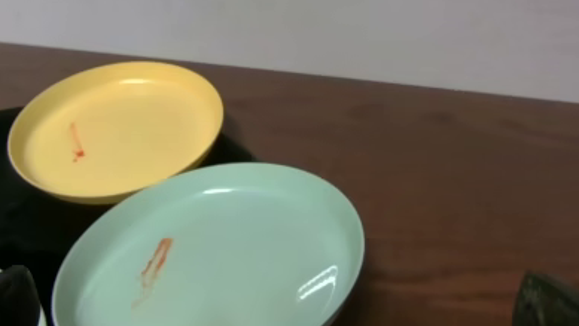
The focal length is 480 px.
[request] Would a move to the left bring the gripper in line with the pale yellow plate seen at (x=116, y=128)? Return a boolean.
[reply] True
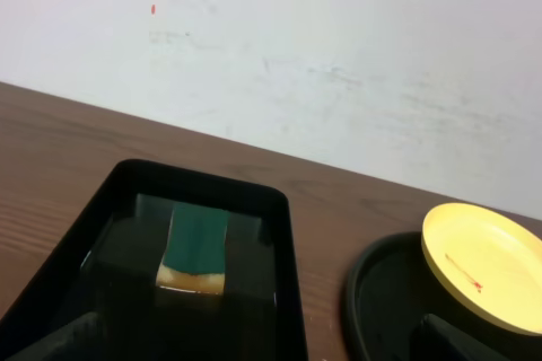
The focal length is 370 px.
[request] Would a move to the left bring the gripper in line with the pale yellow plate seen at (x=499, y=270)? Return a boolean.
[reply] False
